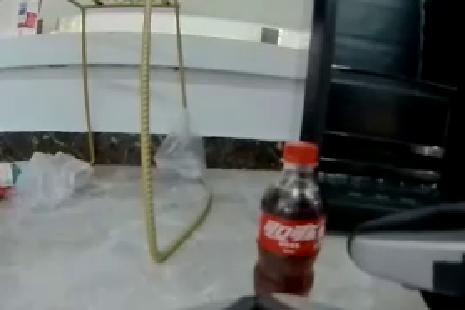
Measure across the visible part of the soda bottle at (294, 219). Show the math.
True size: about 5.3 cm
Endpoints: (259, 216), (323, 222)
Size in the image = sqrt((323 - 259)^2 + (222 - 216)^2) = 64 px
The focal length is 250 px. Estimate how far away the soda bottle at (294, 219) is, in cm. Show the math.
Distance = focal length * true size / size in the image = 250 * 5.3 / 64 = 20.7 cm
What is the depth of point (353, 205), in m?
0.361
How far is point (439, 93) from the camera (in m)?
0.442
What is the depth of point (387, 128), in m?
0.484
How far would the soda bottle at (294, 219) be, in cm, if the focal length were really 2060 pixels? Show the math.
Distance = focal length * true size / size in the image = 2060 * 5.3 / 64 = 170.6 cm
